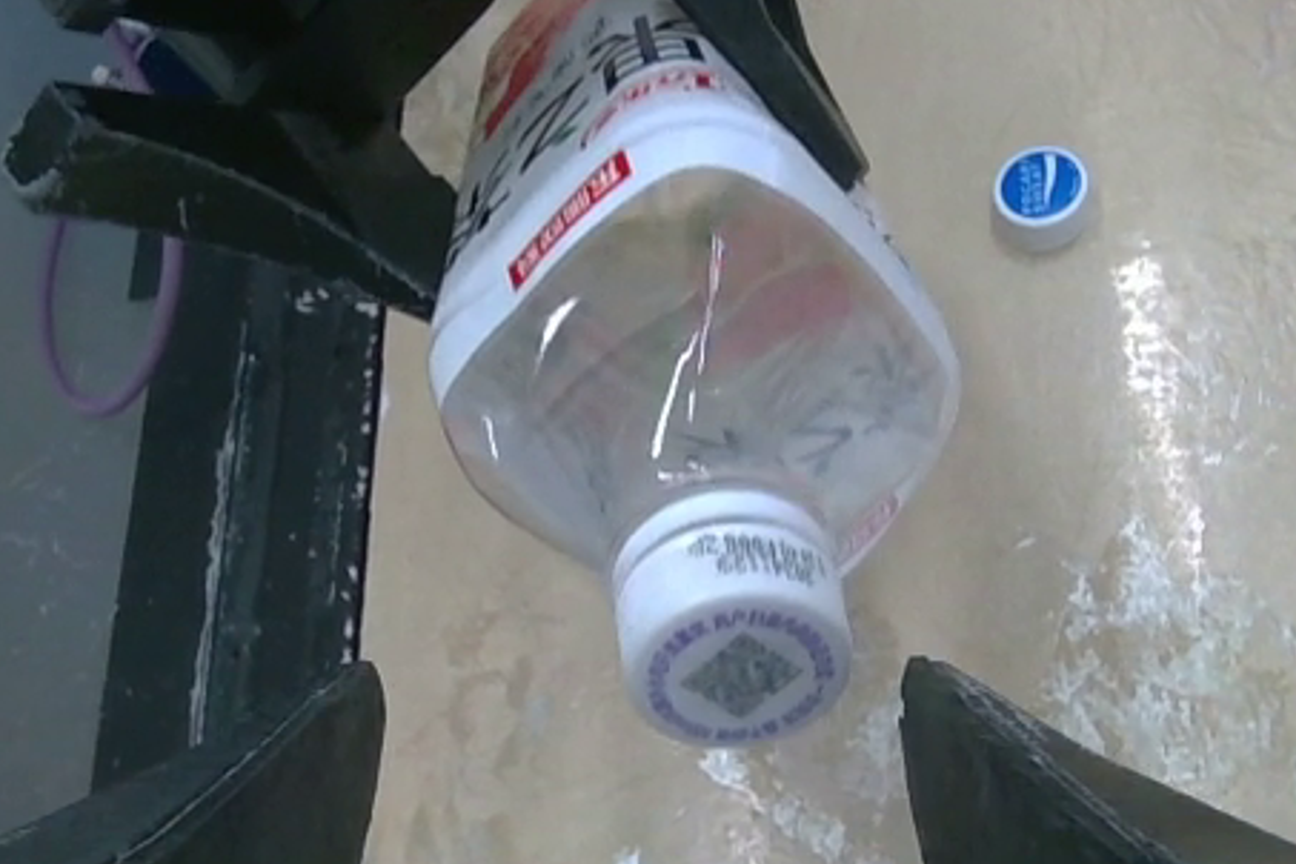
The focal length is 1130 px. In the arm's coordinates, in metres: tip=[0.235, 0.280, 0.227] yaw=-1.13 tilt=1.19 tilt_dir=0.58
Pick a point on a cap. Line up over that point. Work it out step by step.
Cap: pixel (733, 636)
Where the gripper would land: (635, 687)
Offset right in the picture: about 0.016 m
Offset up in the picture: about 0.003 m
Picture right, in the arm's axes = (cos(yaw), sin(yaw)) = (cos(-1.13), sin(-1.13)) = (0.427, -0.904)
Picture up, in the arm's axes = (-sin(yaw), cos(yaw)) = (0.904, 0.427)
Move = offset right * picture right + offset up * picture up = 0.016 * (0.427, -0.904) + 0.003 * (0.904, 0.427) = (0.010, -0.013) m
New position = tip + move = (0.235, 0.280) + (0.010, -0.013) = (0.245, 0.267) m
Length of the move = sqrt(0.010^2 + (-0.013)^2) = 0.016 m
Lined up before moving (within 0.02 m)? 0.016 < 0.02, so yes
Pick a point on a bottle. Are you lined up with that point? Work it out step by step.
Bottle: pixel (696, 379)
Where the gripper would land: (635, 687)
Offset right in the picture: about 0.010 m
Offset up in the picture: about 0.042 m
Picture right, in the arm's axes = (cos(yaw), sin(yaw)) = (cos(-1.13), sin(-1.13)) = (0.427, -0.904)
Picture up, in the arm's axes = (-sin(yaw), cos(yaw)) = (0.904, 0.427)
Move = offset right * picture right + offset up * picture up = 0.010 * (0.427, -0.904) + 0.042 * (0.904, 0.427) = (0.042, 0.009) m
New position = tip + move = (0.235, 0.280) + (0.042, 0.009) = (0.277, 0.289) m
Length of the move = sqrt(0.042^2 + 0.009^2) = 0.043 m
Lined up (within 0.02 m)? 0.043 >= 0.02, so no
